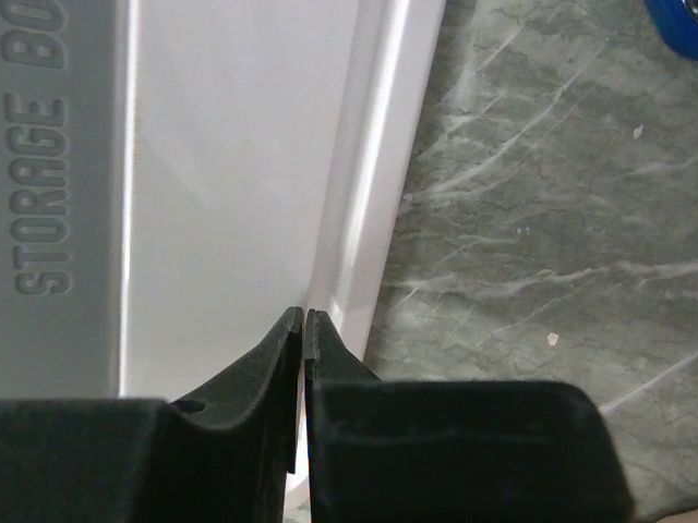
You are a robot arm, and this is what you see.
<question>Is pixel <524, 356> more in the foreground than pixel <630, 110>?</question>
<answer>no</answer>
<question>Report the depth value at pixel <286, 433>. Reply in plain English.</question>
<answer>About 94 millimeters from the camera.</answer>
<question>Is pixel <171, 265> or is pixel <53, 455> the farther one from the camera? Reply in plain English.</question>
<answer>I'd go with pixel <171, 265>.</answer>
<question>Give me the range from the camera to pixel <444, 155>. Reply in plain English.</question>
<answer>Roughly 166 millimeters.</answer>
